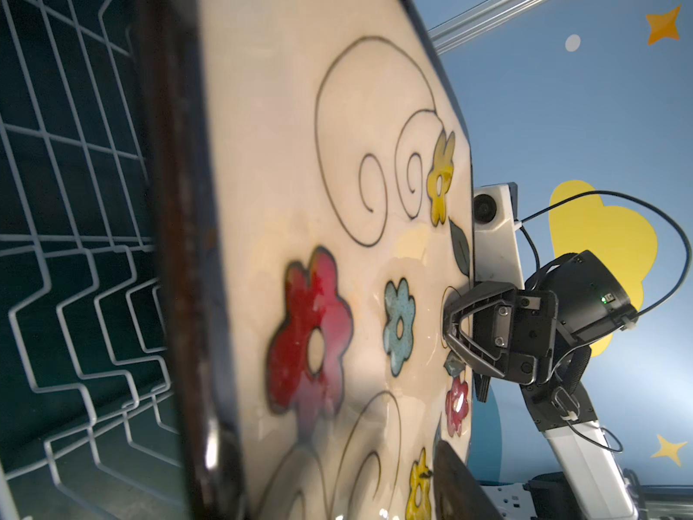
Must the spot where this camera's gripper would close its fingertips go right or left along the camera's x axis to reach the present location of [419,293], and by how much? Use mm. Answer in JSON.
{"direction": "right", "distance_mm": 29}

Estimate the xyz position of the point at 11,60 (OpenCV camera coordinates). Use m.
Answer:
(-0.266, -0.148, 0.258)

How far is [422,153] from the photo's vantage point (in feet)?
0.37

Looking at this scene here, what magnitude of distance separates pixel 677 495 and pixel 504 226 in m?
0.82

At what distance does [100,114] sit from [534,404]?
0.51 m

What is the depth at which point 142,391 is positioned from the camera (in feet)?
0.91

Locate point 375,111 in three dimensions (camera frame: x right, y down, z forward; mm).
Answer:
(7, -34, 77)

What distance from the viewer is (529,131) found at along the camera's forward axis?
61.1 centimetres

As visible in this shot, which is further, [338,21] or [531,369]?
[531,369]

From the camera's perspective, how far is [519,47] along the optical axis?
0.60 meters

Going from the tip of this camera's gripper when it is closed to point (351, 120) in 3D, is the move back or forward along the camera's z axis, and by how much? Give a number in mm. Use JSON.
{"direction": "back", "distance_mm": 21}

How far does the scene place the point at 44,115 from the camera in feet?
0.88

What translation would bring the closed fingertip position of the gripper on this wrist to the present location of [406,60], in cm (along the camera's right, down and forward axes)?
(1.6, -11.4, 0.2)

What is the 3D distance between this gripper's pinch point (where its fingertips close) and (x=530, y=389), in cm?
26.7

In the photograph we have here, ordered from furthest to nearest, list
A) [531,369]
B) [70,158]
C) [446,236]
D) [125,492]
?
[70,158] → [125,492] → [531,369] → [446,236]

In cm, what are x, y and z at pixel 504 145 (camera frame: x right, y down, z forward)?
(33.6, -22.1, 62.9)

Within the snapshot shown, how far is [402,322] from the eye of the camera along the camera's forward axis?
10.2cm

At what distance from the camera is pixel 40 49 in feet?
0.92

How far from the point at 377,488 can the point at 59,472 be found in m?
0.27

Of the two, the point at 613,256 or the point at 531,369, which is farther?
the point at 613,256

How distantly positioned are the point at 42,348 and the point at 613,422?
94.7cm

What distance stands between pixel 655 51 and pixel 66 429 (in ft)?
3.11

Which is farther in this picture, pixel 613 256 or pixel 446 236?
pixel 613 256

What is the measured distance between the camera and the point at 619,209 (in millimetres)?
571

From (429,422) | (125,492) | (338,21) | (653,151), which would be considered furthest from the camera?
(653,151)

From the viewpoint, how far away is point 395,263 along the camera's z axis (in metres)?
0.10

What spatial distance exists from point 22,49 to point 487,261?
0.42m
